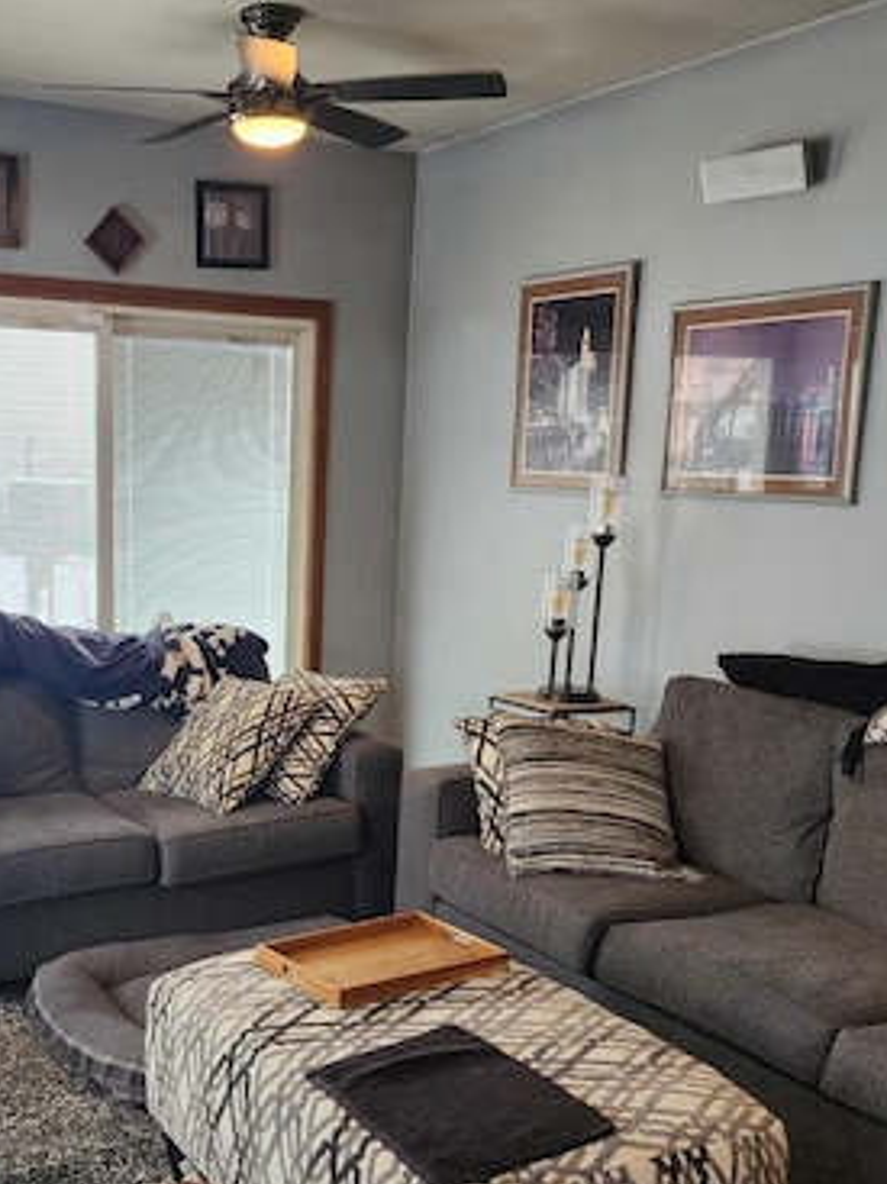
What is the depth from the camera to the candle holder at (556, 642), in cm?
427.0
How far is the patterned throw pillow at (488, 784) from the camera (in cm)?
362.9
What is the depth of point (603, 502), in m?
4.258
